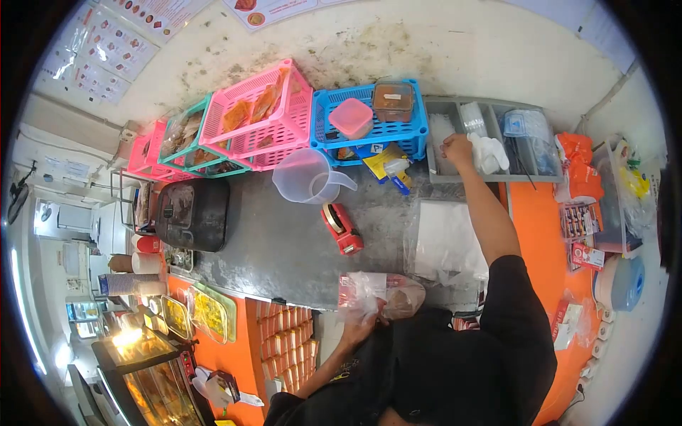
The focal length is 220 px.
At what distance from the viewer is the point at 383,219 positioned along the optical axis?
0.669 m

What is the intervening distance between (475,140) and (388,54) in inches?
13.20

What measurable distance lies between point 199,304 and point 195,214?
1.457 ft

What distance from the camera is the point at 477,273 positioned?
549 millimetres

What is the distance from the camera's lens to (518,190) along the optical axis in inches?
19.29

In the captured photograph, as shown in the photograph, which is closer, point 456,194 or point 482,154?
point 482,154

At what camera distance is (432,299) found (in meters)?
0.614

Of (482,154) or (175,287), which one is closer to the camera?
(482,154)

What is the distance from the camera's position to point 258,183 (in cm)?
81.4

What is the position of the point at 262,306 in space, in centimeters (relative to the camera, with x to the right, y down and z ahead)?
(-37.7, 42.1, 94.4)

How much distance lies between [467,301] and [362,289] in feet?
1.313

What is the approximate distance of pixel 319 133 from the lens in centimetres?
59.9

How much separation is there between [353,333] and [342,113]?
52.5cm

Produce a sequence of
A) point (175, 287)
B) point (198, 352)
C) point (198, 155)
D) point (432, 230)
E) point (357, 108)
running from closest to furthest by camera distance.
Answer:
point (357, 108) < point (432, 230) < point (198, 155) < point (198, 352) < point (175, 287)

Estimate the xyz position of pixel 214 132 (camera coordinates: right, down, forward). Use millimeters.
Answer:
(-394, -269, 557)

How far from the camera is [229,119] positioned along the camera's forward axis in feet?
1.686

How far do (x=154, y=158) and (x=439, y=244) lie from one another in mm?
1134

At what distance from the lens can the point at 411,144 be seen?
66.6cm

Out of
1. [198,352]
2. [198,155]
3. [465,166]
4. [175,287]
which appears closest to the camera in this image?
[465,166]

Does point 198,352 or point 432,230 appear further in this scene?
point 198,352

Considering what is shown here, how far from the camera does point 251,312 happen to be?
2.682ft

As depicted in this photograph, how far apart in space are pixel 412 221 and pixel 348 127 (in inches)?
13.02

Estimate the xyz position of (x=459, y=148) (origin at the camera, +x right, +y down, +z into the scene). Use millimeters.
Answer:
(303, -180, 481)
